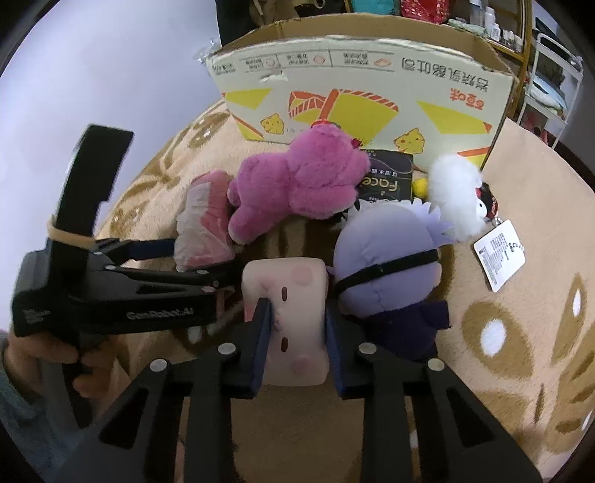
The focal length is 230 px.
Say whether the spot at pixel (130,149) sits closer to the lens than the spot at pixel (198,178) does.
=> no
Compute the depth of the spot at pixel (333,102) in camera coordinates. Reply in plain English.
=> Roughly 14.9cm from the viewpoint.
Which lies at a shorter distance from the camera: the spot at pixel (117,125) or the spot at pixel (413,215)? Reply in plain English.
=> The spot at pixel (413,215) is closest.
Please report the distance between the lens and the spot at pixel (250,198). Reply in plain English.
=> Maybe 15.8cm.
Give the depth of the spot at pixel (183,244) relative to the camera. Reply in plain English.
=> 17.8cm or so.
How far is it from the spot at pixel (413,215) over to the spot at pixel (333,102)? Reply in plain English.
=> ~10.5cm
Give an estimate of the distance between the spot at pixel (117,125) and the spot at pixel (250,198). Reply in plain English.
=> The distance is about 106.1cm.
